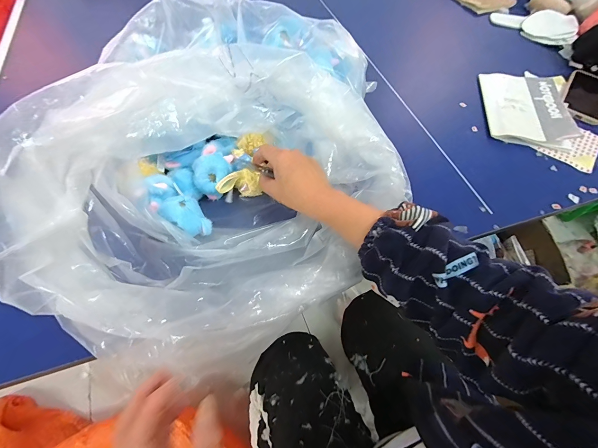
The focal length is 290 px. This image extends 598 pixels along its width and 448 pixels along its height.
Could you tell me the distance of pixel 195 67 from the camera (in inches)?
11.51

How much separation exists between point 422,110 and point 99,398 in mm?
1036

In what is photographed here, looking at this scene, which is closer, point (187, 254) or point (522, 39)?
point (187, 254)

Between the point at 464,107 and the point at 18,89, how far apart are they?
2.840ft

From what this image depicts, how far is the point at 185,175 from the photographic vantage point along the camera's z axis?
398 millimetres

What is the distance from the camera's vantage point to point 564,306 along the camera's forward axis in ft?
0.760

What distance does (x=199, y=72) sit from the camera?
0.971 ft

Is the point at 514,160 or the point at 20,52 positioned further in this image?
the point at 20,52

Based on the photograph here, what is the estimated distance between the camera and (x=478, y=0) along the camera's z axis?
78.7 centimetres

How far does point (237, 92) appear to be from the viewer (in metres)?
0.331

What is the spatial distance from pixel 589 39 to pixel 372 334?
83.2 centimetres

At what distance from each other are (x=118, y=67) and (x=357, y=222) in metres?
0.279

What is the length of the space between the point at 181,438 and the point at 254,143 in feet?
1.926

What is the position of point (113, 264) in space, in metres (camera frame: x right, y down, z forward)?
(-0.215, 0.047, 0.330)

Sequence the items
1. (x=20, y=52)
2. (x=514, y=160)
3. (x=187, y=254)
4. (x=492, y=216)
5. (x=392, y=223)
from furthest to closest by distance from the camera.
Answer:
(x=20, y=52) > (x=514, y=160) > (x=492, y=216) > (x=187, y=254) > (x=392, y=223)

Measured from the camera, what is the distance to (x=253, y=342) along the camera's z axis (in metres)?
0.314

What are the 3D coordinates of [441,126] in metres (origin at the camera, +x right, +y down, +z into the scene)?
(0.265, -0.181, 0.532)

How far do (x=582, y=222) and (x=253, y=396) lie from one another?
125.4cm

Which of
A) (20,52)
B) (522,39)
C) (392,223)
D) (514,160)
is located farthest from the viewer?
(522,39)

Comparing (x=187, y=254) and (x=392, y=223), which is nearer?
(x=392, y=223)

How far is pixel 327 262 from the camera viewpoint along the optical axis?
33.5 cm

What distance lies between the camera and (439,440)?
255mm

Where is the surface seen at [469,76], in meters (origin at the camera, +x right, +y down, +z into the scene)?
(0.371, -0.321, 0.620)
